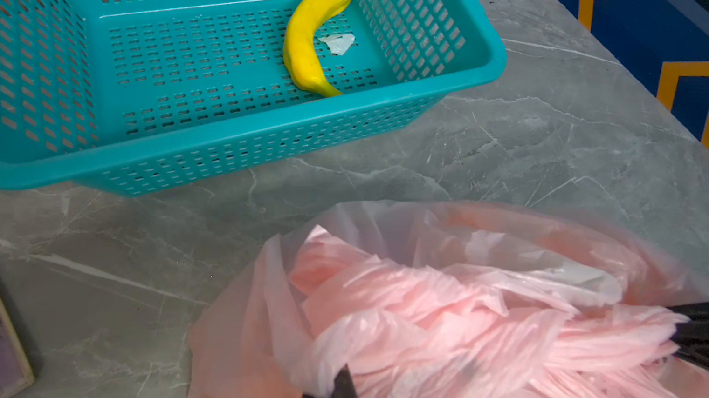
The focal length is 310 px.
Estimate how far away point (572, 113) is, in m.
0.39
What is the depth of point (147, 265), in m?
0.24
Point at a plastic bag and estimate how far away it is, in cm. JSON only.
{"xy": [544, 292], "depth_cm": 12.7}
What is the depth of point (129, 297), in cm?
23.5
